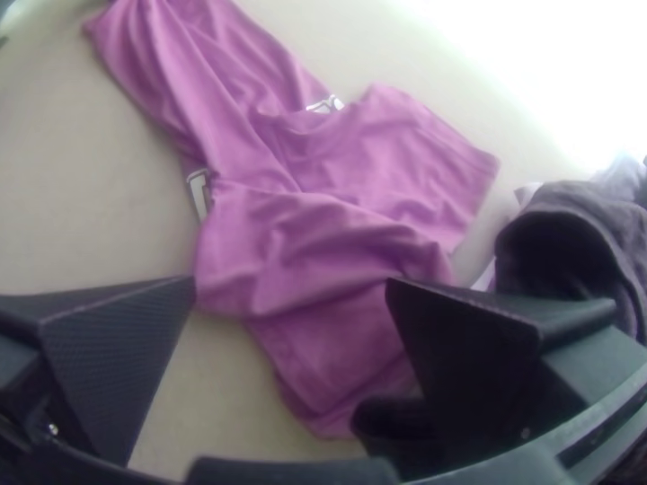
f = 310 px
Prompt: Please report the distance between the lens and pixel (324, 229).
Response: 205 mm

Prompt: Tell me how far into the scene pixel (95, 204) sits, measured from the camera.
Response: 232 mm

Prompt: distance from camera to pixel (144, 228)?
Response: 233 mm

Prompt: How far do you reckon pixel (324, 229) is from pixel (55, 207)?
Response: 275 mm

